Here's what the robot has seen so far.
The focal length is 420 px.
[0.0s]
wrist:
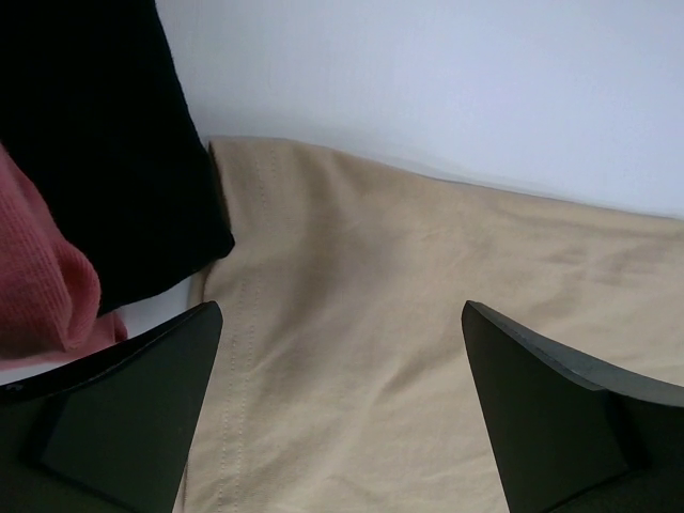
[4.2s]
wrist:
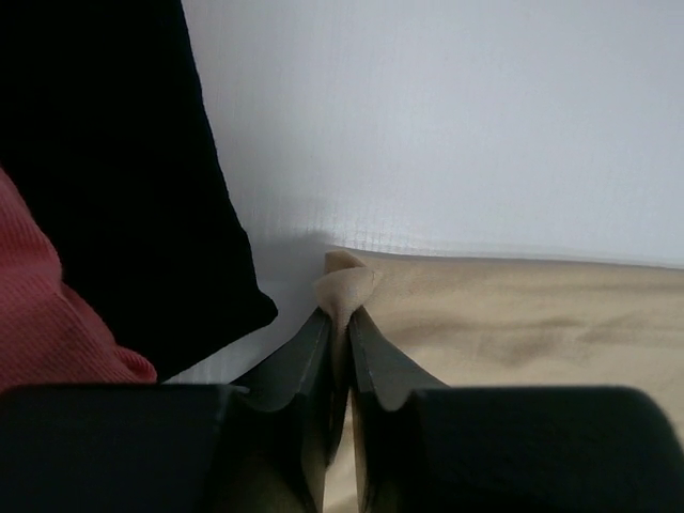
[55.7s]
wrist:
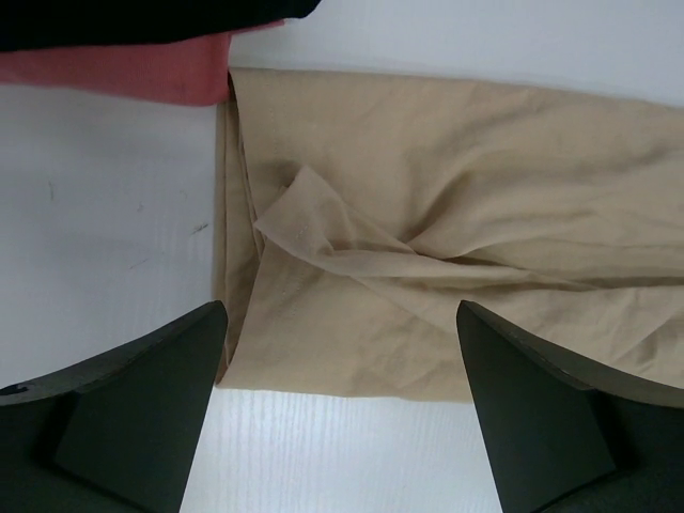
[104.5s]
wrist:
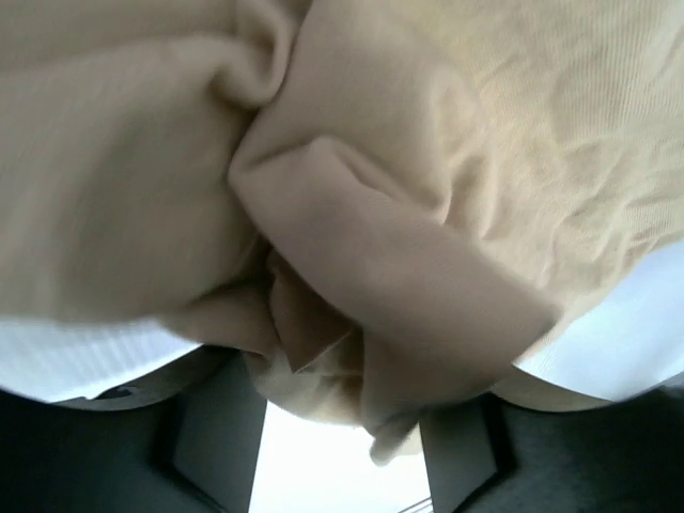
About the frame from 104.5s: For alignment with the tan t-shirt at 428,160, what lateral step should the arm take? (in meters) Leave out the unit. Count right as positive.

0.021

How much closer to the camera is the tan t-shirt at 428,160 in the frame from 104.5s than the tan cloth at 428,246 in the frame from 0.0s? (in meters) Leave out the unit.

0.092

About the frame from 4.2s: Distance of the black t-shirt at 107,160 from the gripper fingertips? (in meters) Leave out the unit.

0.085

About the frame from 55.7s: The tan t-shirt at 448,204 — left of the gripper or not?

No

